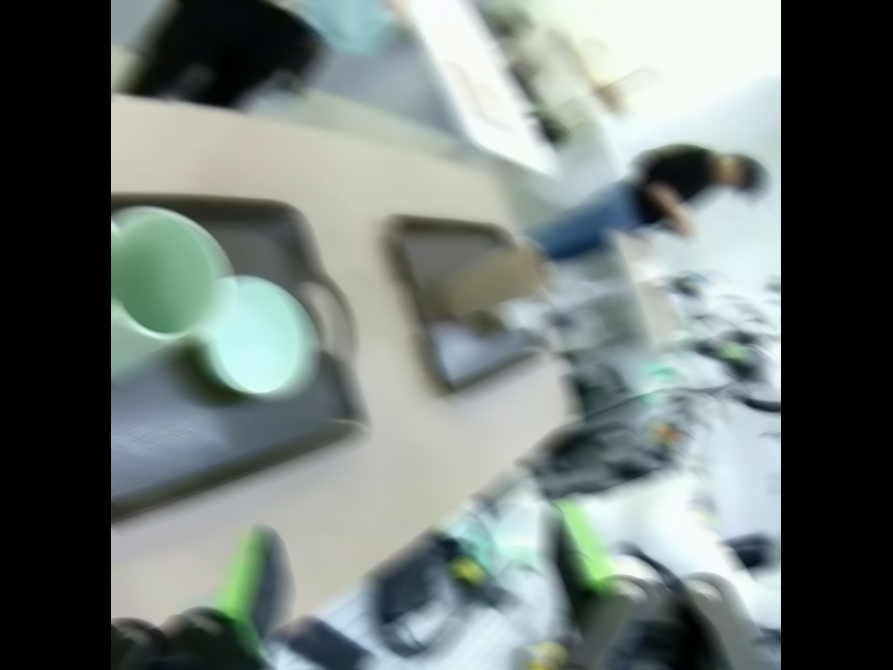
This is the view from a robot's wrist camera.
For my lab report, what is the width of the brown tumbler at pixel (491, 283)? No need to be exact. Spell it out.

Seven centimetres.

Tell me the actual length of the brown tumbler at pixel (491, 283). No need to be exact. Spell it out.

Seventeen centimetres.

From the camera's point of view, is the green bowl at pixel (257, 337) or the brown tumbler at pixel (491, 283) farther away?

The brown tumbler.

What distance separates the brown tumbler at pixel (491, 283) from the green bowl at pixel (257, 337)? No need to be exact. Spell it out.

Thirty-nine centimetres.

